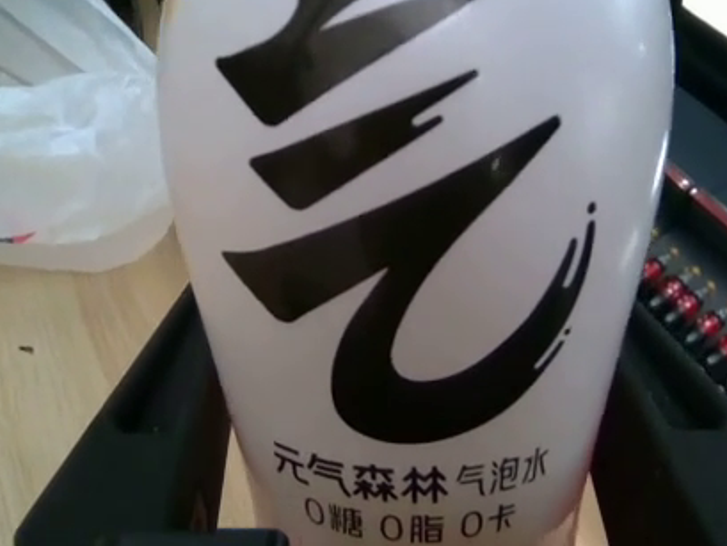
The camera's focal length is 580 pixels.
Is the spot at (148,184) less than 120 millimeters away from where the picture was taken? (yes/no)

No.

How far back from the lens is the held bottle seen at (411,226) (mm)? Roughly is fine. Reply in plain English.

Somewhere near 63 millimeters.

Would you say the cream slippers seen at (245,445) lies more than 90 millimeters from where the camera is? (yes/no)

The camera can't see the cream slippers from here.

